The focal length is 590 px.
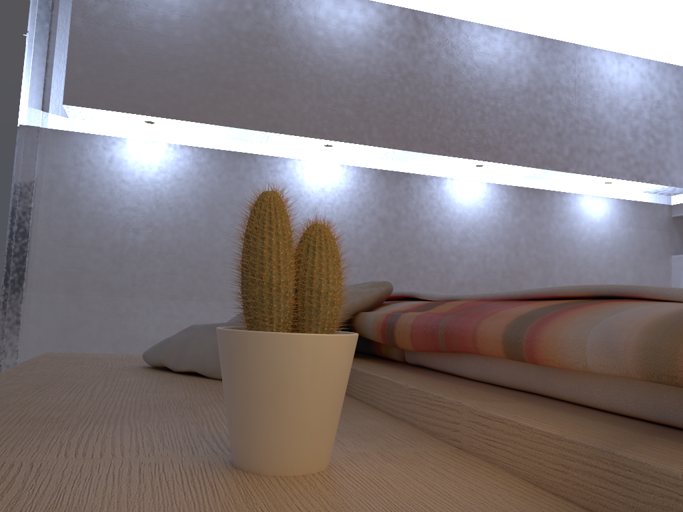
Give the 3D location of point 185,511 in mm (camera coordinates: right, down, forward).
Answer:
(-115, 189, 437)

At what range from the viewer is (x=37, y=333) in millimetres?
2892

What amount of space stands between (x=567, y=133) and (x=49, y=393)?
3416mm

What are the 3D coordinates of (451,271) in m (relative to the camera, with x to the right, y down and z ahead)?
(0.67, 0.09, 3.59)

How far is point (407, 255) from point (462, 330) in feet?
8.67

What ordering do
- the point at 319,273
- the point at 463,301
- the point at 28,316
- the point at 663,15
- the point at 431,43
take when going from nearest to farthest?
1. the point at 319,273
2. the point at 463,301
3. the point at 28,316
4. the point at 431,43
5. the point at 663,15

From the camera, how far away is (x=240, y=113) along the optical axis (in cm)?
305

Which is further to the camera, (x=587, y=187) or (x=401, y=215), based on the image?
(x=587, y=187)

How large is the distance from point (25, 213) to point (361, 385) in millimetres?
2502

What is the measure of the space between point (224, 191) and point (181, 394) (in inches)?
91.0

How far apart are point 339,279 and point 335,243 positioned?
0.12 feet

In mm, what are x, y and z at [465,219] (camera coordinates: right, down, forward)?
(766, -228, 3642)

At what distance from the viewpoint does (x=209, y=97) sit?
301cm

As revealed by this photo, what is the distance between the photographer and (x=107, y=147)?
305 centimetres

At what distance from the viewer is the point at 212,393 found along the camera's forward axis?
1036mm

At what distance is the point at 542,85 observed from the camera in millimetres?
3621

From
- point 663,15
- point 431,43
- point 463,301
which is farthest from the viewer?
point 663,15

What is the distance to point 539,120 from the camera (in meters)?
3.59

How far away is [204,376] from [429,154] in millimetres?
2375

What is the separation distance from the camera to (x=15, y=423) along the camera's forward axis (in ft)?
2.34

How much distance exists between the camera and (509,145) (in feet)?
11.5

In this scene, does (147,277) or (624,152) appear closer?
(147,277)

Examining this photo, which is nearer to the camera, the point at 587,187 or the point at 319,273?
the point at 319,273
